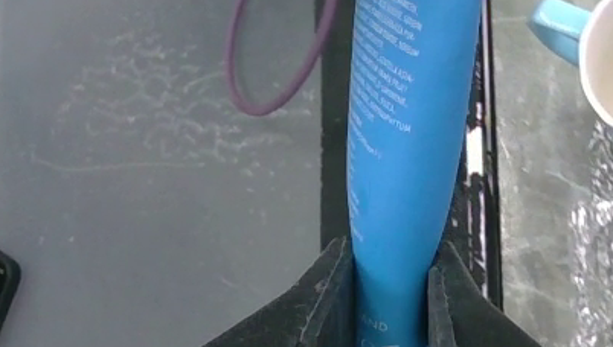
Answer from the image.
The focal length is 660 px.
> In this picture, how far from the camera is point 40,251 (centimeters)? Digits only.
60.8
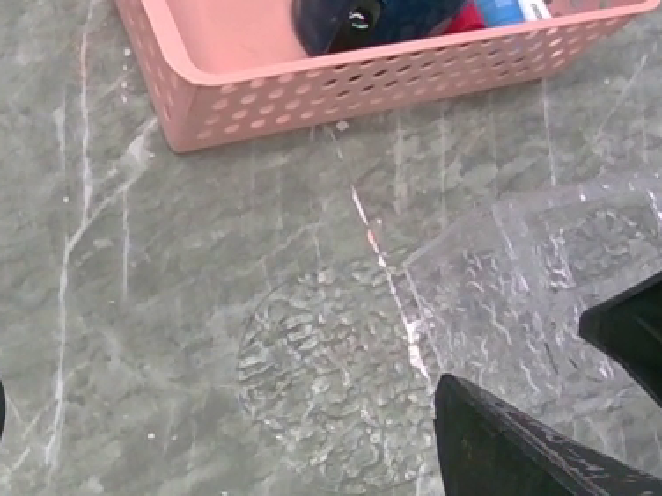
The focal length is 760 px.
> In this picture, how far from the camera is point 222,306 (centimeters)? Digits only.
38.5
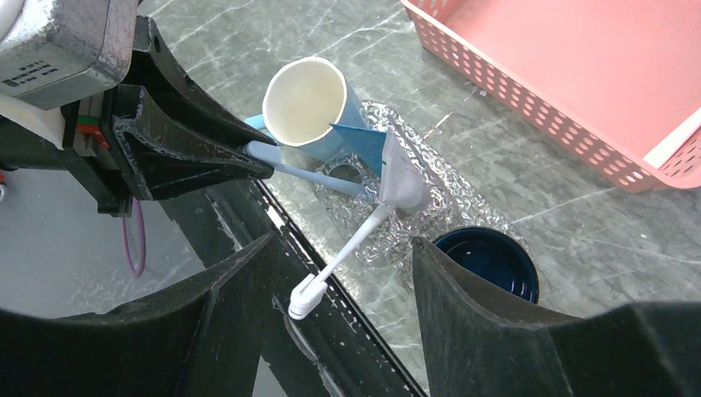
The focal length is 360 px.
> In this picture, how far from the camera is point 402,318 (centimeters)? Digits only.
37.2
